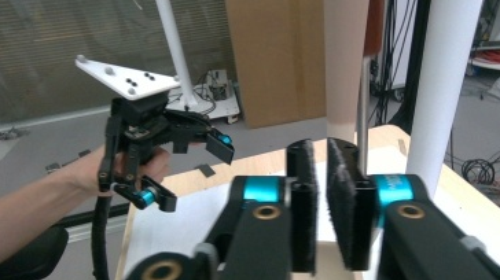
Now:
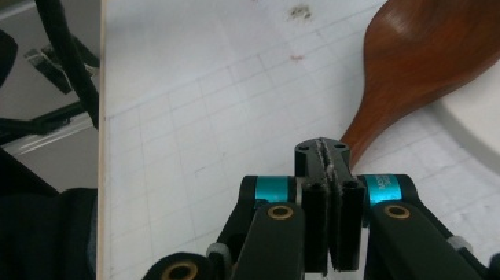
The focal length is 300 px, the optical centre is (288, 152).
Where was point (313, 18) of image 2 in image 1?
hidden
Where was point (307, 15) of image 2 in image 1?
hidden
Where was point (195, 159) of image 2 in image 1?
out of view
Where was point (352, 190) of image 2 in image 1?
on the gripper
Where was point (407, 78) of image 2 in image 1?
out of view
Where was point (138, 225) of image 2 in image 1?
out of view
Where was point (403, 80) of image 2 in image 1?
out of view
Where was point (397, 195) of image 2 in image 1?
on the gripper
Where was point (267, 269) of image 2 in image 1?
on the gripper
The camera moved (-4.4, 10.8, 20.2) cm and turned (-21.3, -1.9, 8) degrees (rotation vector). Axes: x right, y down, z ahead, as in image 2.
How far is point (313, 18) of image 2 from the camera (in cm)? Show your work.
Match in image 1: hidden, so can't triangulate
Estimated depth: about 23.3 cm
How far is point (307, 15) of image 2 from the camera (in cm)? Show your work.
Match in image 1: hidden, so can't triangulate
Estimated depth: about 23.7 cm
